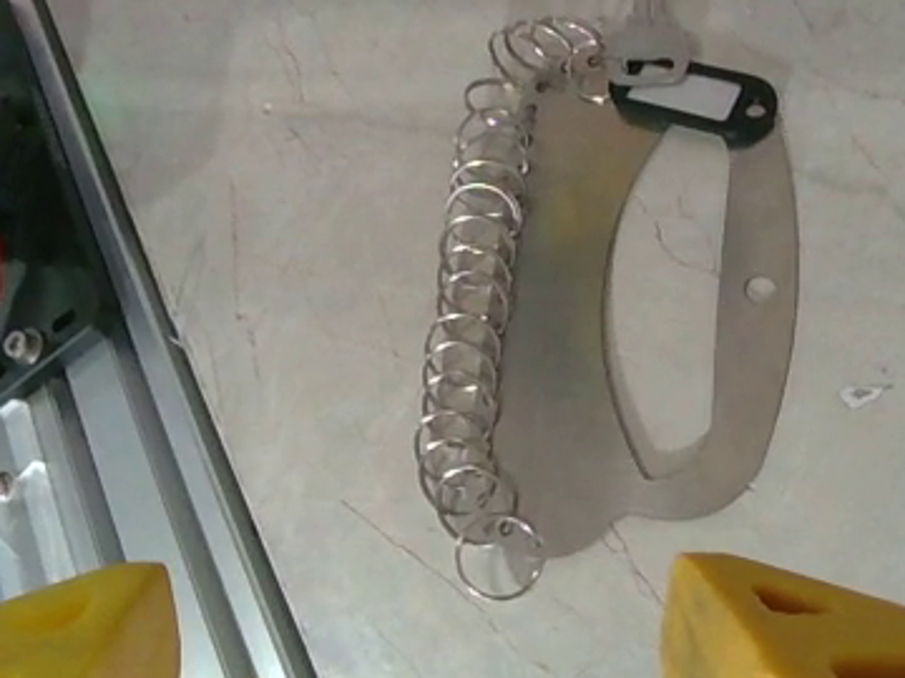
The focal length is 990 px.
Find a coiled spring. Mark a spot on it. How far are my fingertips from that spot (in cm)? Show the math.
Where the fingertips would meet: at (416, 614), depth ≈ 9.3 cm
Coiled spring: at (539, 56), depth ≈ 31.6 cm
Ahead = object depth − fingertip depth = 31.6 − 9.3 = 22.3 cm
Right of the fingertips ≈ 4.3 cm
Down from the fingertips ≈ -9.4 cm
Total distance = √(ahead² + right² + down²) = √(22.3² + 4.3² + (-9.4)²) = 24.6 cm
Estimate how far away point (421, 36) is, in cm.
34.0
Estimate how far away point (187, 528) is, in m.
0.31
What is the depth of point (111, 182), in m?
0.38
